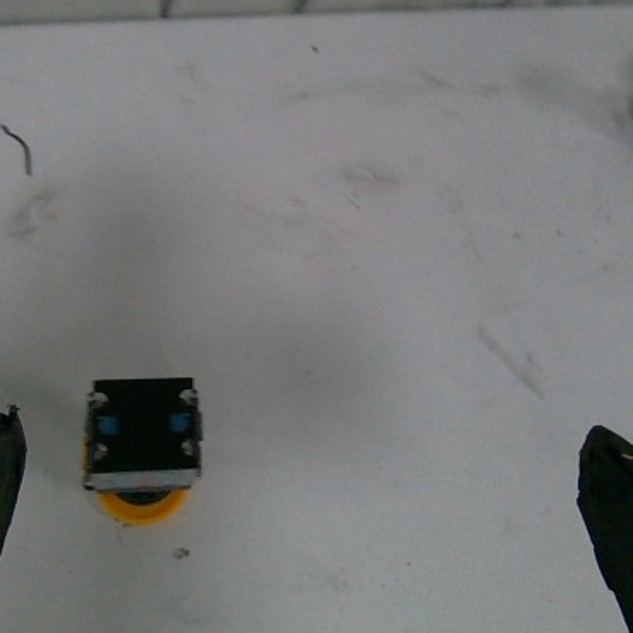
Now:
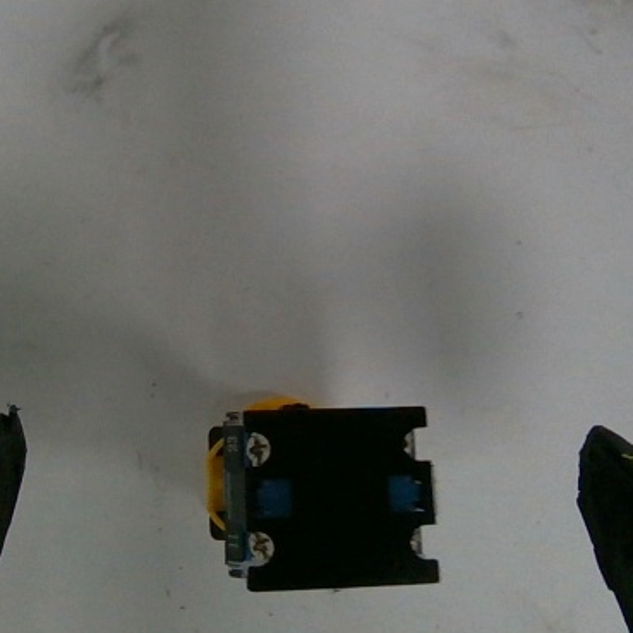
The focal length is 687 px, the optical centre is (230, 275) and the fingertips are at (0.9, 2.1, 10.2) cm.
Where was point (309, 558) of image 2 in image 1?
[127, 455]
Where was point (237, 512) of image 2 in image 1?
[89, 433]
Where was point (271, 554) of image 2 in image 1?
[105, 453]
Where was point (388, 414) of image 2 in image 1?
[174, 380]
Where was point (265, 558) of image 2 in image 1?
[101, 454]
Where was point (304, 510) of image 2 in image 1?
[125, 431]
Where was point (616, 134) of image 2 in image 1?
[372, 259]
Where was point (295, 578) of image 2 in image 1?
[118, 465]
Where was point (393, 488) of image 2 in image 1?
[174, 420]
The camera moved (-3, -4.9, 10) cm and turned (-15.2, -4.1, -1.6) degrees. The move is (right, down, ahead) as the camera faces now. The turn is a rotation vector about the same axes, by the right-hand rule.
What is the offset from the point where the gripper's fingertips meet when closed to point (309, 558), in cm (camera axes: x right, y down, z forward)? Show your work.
Same point in image 1: (127, 455)
Lens distortion: small
Corrected for the turn = (127, 455) rotated by (15.2, 4.1, 1.6) degrees = (177, 266)
Shift in y = 266 - 558 = -292 px
Pixels from centre = 266 - 275 = -9 px
Depth = (focal length × move down - pixels from centre × move ahead) / shift = (687 × (-4.9) - (-9) × 10) / (-292) = (-3366.3 - (-90)) / (-292) = -3276.3 / (-292) = 11.2 cm
Right of the camera = (x - centre x) × depth / focal length = (309 - 230) × 11.2 / 687 = 1.3 cm
Down from the camera = (y - centre y) × depth / focal length = (558 - 275) × 11.2 / 687 = 4.6 cm
From the fingertips = (right, down, depth) - fingertips = (1.3, 4.6, 11.2) - (0.9, 2.1, 10.2) = (0.4, 2.5, 1.0) cm
Between the fingers? no
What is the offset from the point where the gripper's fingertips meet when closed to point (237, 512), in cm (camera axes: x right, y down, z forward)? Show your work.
Same point in image 1: (89, 433)
Lens distortion: small
Corrected for the turn = (89, 433) rotated by (15.2, 4.1, 1.6) degrees = (141, 244)
Shift in y = 244 - 512 = -268 px
Pixels from centre = 244 - 275 = -31 px
Depth = (focal length × move down - pixels from centre × move ahead) / shift = (687 × (-4.9) - (-31) × 10) / (-268) = (-3366.3 - (-310)) / (-268) = -3056.3 / (-268) = 11.4 cm
Right of the camera = (x - centre x) × depth / focal length = (237 - 230) × 11.4 / 687 = 0.1 cm
Down from the camera = (y - centre y) × depth / focal length = (512 - 275) × 11.4 / 687 = 3.9 cm
From the fingertips = (right, down, depth) - fingertips = (0.1, 3.9, 11.4) - (0.9, 2.1, 10.2) = (-0.8, 1.8, 1.2) cm
Between the fingers? no
